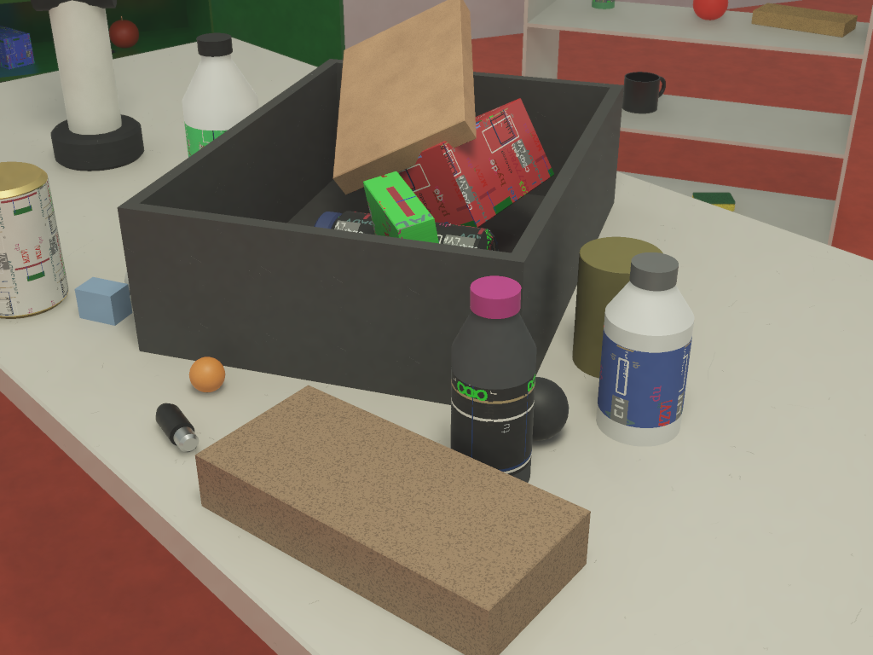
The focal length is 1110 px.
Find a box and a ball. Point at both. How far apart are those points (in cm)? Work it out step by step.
Box: pixel (397, 518), depth ≈ 61.5 cm
Ball: pixel (206, 374), depth ≈ 78.7 cm
Difference in the image plane ≈ 15.9 cm
Depth difference = 78.7 - 61.5 = 17.2 cm
Straight-line distance = sqrt(difference in the image plane^2 + depth difference^2) = sqrt(15.9^2 + 17.2^2) = 23.4 cm
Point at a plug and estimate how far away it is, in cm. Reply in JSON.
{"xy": [176, 427], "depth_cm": 73.7}
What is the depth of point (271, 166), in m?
1.006
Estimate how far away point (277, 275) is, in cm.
78.1
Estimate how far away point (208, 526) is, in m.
0.672
